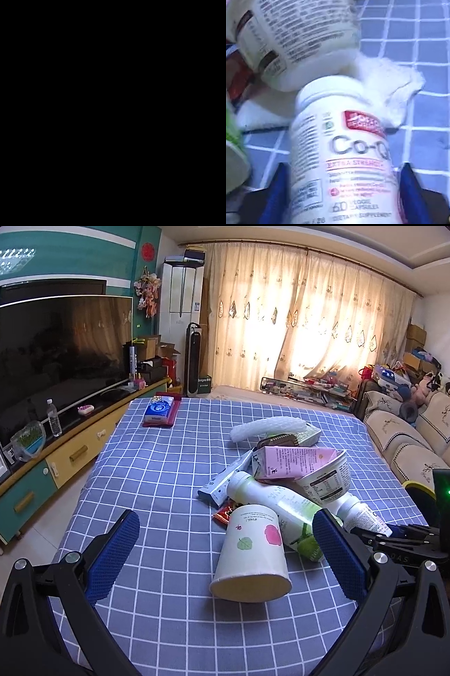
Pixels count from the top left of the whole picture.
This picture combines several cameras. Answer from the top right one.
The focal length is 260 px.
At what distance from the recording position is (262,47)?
0.122 metres

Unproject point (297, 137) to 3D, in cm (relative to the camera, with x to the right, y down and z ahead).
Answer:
(-1.7, 1.1, 11.1)

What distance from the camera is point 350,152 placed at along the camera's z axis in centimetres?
9.8

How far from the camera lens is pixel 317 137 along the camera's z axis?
0.104m

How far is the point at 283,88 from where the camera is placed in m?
0.139

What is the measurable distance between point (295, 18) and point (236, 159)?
0.254ft

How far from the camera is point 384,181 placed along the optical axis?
0.095m

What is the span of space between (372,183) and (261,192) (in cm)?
4.1

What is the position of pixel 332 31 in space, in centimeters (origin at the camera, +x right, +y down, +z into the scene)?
(-0.3, -3.8, 12.3)

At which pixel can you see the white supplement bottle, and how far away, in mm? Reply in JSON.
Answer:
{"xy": [344, 167], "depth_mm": 94}

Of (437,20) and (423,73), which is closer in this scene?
(423,73)

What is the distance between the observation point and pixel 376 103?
0.521 ft

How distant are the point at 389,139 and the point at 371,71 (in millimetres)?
56

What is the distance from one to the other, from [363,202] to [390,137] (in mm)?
66

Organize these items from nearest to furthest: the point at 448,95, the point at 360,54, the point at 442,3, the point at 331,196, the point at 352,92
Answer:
the point at 331,196, the point at 352,92, the point at 448,95, the point at 360,54, the point at 442,3

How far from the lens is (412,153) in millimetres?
138

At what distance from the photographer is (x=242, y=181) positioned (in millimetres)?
143

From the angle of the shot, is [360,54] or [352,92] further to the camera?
[360,54]
